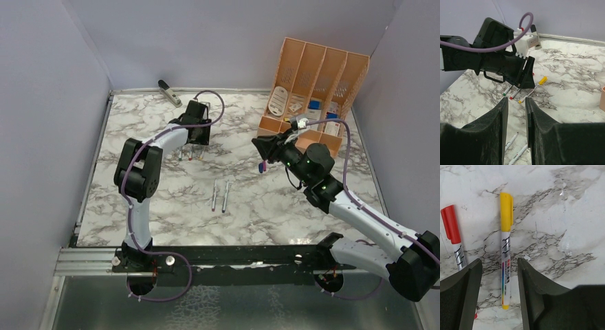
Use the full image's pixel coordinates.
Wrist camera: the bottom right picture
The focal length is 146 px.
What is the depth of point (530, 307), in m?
0.075
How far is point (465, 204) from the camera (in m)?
0.160
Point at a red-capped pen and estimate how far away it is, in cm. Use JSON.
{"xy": [453, 228], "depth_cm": 15.5}
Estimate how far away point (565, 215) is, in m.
0.173
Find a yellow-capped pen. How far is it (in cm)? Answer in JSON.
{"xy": [506, 245], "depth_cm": 16.4}
